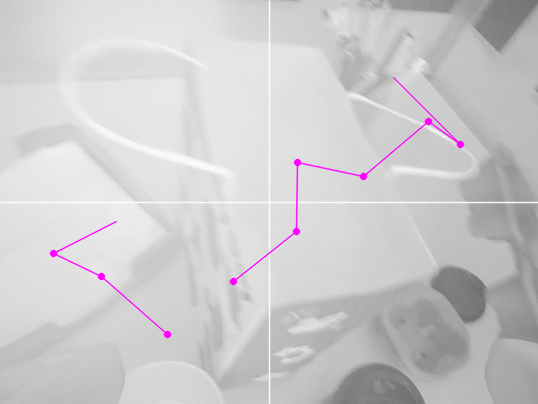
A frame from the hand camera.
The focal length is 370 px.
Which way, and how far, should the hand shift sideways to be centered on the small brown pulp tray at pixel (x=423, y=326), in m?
0.160 meters right
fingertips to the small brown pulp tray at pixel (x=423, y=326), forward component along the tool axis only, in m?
Roughly 0.303 meters
